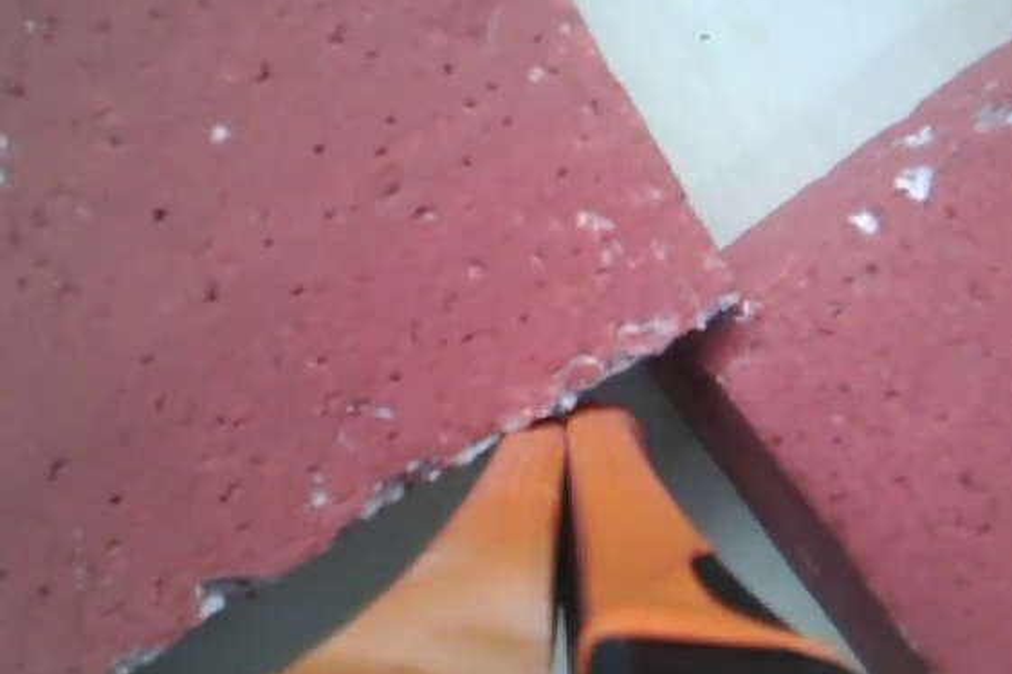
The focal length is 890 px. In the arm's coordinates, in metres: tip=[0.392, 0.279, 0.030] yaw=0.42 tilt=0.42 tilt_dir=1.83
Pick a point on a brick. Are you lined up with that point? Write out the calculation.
Brick: at (343, 206)
Going straight down, the gripper lands at: (571, 470)
Error right in the image ≈ -0.032 m
Error up in the image ≈ 0.035 m
Image right, in the arm's axes = (cos(yaw), sin(yaw)) = (cos(0.42), sin(0.42)) = (0.913, 0.408)
Image up, in the arm's axes = (-sin(yaw), cos(yaw)) = (-0.408, 0.913)
Move = error right * image right + error up * image up = -0.032 * (0.913, 0.408) + 0.035 * (-0.408, 0.913) = (-0.043, 0.019) m
Target = tip + move = (0.392, 0.279) + (-0.043, 0.019) = (0.349, 0.298) m
Length of the move = sqrt((-0.043)^2 + 0.019^2) = 0.047 m
Lined up (within 0.02 m)? 0.047 >= 0.02, so no
